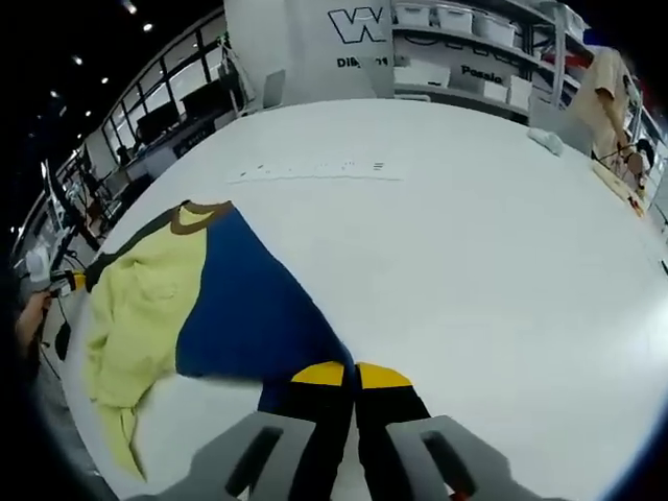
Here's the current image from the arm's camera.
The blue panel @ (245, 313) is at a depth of 16 cm.
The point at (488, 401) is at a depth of 11 cm.
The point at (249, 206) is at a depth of 27 cm.
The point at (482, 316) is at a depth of 15 cm.
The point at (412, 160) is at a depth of 30 cm.
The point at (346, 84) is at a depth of 172 cm.
